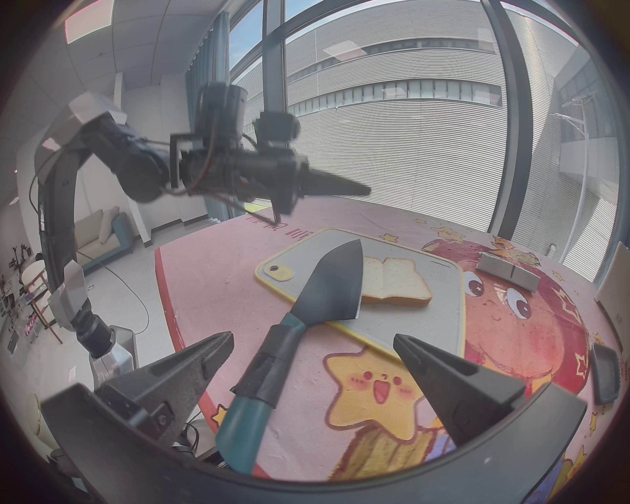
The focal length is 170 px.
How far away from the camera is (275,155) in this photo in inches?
5.80

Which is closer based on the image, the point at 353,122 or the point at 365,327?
the point at 365,327

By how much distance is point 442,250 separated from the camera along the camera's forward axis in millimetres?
264

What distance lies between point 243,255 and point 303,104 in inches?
41.66

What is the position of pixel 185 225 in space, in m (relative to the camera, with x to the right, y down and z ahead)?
(-2.392, -0.488, 2.717)

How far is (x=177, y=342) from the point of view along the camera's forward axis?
0.422 feet

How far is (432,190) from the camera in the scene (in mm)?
647

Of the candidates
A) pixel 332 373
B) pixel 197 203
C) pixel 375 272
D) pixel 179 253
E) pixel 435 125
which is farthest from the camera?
pixel 197 203

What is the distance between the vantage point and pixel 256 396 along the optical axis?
82 mm

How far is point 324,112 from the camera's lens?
788 mm

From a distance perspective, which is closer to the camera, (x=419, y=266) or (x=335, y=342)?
(x=335, y=342)

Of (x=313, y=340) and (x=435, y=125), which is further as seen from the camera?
(x=435, y=125)

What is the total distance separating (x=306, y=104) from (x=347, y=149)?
1.323 feet

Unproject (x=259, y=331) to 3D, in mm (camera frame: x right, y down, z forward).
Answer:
(-51, 75, 147)

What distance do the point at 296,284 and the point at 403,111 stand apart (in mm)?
905

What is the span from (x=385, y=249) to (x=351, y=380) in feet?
0.673

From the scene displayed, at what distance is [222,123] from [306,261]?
7.75 inches

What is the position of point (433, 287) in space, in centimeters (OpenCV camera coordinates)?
(14.7, 4.4, 18.1)

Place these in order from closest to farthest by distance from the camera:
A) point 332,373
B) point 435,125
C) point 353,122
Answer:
point 332,373 < point 435,125 < point 353,122

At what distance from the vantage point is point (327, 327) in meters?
0.151

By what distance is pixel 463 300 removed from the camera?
0.157 metres

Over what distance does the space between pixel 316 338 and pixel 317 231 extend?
0.736 ft

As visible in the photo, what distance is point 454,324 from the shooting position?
13.2 centimetres
